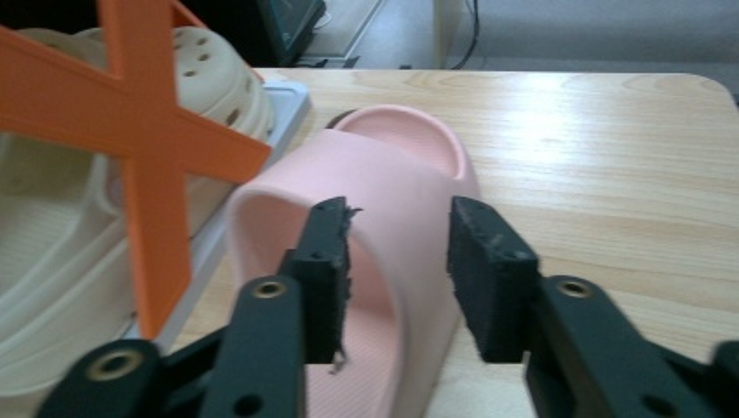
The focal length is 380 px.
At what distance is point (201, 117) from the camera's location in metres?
0.198

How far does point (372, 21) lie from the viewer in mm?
1837

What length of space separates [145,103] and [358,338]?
14.5cm

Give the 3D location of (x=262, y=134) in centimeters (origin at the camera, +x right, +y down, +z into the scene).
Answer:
(-7.6, -5.3, 27.0)

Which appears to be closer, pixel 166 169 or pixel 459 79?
pixel 166 169

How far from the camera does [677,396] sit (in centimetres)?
4.8

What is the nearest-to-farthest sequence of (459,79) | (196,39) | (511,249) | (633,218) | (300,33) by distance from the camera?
(511,249) < (633,218) < (196,39) < (459,79) < (300,33)

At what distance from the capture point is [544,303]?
0.226 feet

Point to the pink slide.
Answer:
(375, 227)

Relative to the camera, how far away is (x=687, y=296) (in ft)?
0.572

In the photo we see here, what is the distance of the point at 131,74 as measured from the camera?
0.513 ft

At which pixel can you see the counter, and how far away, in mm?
(602, 164), 233 mm

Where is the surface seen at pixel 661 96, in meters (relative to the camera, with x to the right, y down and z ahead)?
(0.205, -0.079, 0.263)

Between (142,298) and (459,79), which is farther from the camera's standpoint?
(459,79)

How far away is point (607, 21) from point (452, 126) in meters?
1.679

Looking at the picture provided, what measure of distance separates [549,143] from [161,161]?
0.231 metres

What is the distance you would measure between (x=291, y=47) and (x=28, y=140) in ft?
5.372

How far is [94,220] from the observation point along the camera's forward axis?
6.88 inches

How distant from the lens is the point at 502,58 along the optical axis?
1.453 meters
